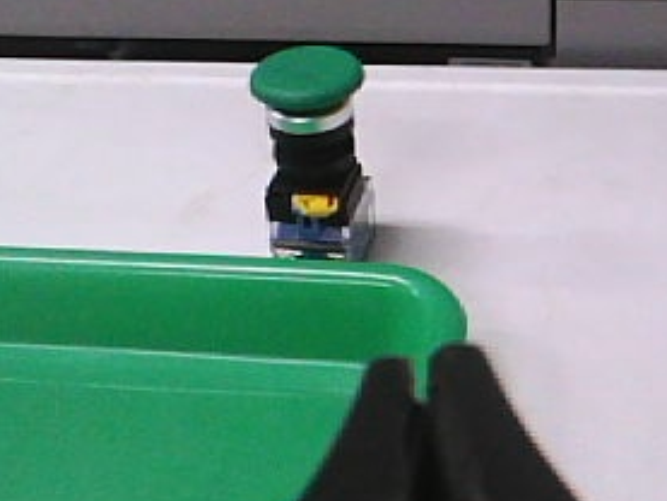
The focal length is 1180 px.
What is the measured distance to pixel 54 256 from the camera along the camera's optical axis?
0.404m

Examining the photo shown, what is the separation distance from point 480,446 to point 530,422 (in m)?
0.271

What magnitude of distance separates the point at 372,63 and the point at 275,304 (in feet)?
0.701

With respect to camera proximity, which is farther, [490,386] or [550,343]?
[550,343]

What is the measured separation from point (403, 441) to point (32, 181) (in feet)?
1.401

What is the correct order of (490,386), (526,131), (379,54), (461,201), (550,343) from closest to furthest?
1. (490,386)
2. (550,343)
3. (461,201)
4. (526,131)
5. (379,54)

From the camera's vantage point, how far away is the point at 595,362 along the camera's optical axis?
37.6cm

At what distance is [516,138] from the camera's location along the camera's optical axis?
49.0cm

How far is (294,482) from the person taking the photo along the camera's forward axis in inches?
13.68

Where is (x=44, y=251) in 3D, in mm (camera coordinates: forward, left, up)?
(407, 96, 0)

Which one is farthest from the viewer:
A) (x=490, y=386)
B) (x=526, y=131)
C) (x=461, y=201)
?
(x=526, y=131)

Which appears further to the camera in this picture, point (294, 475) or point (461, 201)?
point (461, 201)

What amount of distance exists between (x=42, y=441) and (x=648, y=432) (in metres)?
0.180

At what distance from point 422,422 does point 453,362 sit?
14 millimetres

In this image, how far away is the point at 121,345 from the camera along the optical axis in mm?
402

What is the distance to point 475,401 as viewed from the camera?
102mm

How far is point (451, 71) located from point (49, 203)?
18.9 centimetres

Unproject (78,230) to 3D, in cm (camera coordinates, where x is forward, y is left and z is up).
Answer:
(46.6, 9.8, 0.8)

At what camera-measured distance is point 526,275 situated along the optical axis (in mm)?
415

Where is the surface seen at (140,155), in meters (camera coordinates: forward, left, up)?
(0.508, 0.081, 0.041)

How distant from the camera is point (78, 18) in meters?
0.583

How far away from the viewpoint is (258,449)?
0.360m

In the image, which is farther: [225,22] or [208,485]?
[225,22]
